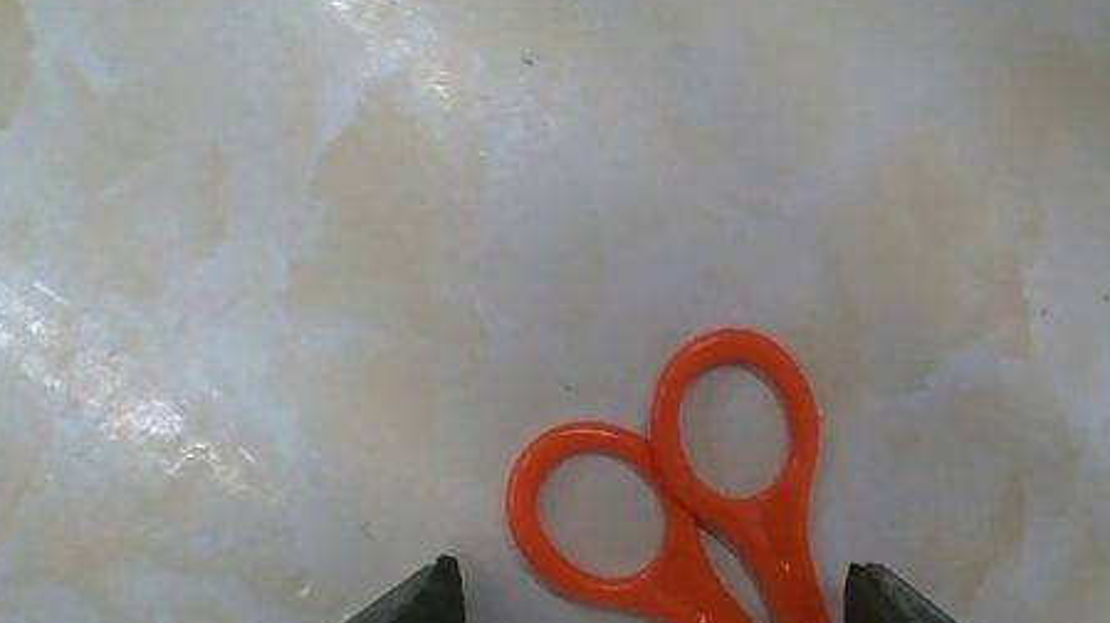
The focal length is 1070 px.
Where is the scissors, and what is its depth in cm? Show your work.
Location: (673, 592)
Endpoints: (553, 590), (811, 560)
Apparent size = √((811 − 553)² + (590 − 560)²) = 260 px
Physical size ≈ 3.7 cm
Depth = focal length × physical size / apparent size = 1070 × 3.7 / 260 = 15.2 cm
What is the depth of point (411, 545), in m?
0.150
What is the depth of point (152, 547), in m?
0.147
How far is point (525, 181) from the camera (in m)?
0.143
